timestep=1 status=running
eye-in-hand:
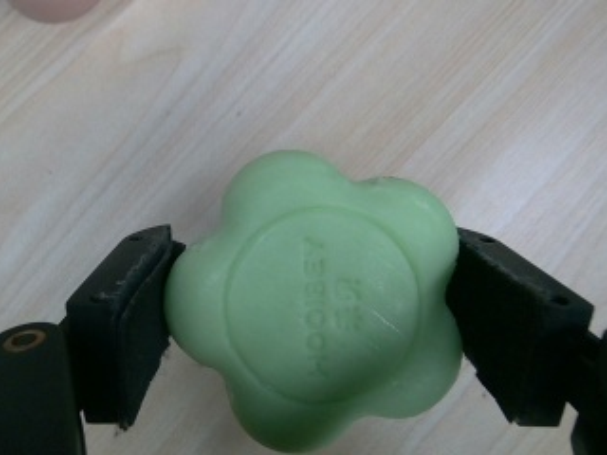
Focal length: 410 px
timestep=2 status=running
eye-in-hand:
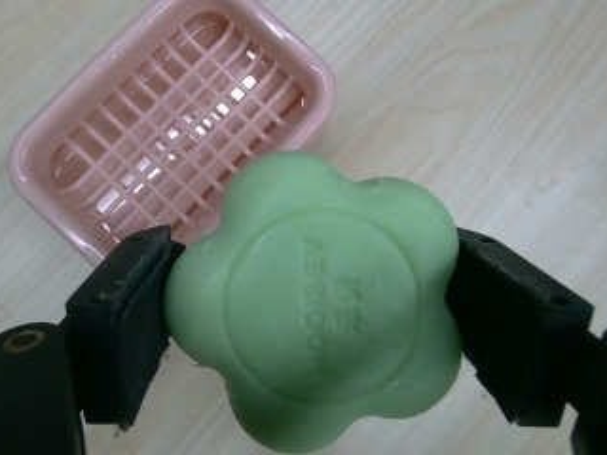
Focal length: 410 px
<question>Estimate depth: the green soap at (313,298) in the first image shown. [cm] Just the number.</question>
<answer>8</answer>
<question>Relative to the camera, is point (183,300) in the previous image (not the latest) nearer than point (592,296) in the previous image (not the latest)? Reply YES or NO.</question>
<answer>YES</answer>
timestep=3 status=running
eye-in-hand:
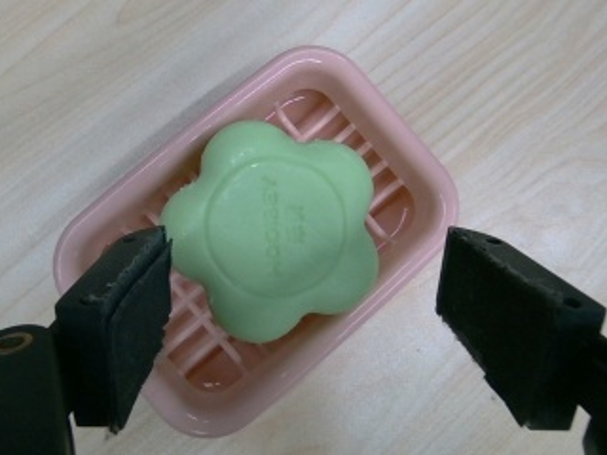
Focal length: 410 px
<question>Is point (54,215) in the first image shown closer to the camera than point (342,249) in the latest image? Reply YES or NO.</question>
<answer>NO</answer>
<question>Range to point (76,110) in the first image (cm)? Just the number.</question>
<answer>14</answer>
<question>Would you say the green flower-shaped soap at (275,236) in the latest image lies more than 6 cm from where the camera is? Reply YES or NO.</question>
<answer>YES</answer>
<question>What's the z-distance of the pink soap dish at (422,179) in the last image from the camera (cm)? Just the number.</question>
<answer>15</answer>
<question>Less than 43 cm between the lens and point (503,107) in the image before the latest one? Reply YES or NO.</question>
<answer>YES</answer>
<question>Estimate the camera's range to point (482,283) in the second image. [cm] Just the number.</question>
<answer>8</answer>
